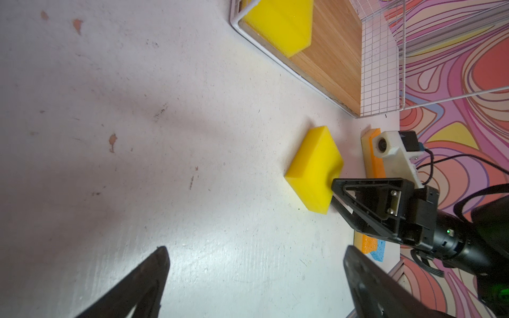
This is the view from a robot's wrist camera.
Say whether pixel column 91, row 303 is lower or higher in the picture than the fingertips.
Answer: lower
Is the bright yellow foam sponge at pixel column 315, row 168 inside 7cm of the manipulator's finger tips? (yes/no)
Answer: no
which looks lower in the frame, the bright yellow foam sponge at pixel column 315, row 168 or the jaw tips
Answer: the jaw tips
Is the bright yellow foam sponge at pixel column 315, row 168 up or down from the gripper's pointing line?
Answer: down
